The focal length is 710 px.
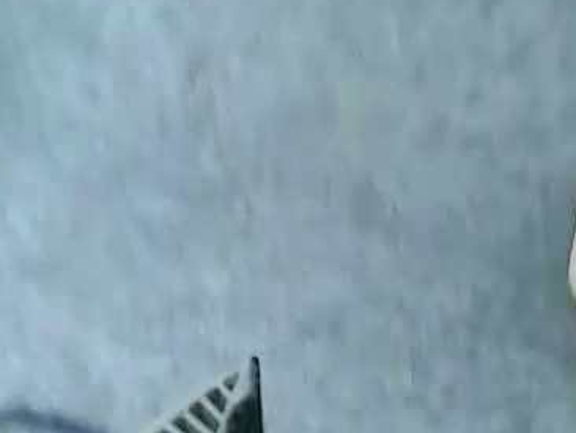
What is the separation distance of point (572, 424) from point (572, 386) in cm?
1.5

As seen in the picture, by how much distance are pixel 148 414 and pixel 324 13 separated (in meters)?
0.18

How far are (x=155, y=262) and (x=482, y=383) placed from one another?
145mm

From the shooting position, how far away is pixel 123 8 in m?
0.32

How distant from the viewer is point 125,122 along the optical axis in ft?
1.04

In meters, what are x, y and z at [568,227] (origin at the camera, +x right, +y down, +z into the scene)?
(0.114, 0.004, 0.281)

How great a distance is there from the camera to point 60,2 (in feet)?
1.08

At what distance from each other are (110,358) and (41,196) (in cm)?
7.7

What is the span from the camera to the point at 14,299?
0.31 metres

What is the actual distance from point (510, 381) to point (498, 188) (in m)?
0.08

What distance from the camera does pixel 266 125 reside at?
307 mm

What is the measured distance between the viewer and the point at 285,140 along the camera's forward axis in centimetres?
30.5

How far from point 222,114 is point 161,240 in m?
0.06

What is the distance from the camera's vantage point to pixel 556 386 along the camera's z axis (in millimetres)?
273

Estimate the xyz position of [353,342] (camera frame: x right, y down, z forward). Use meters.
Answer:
(0.027, 0.052, 0.288)

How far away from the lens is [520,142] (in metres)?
0.29

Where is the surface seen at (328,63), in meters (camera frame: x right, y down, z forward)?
(0.017, -0.065, 0.307)

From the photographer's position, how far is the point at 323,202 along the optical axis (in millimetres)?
298
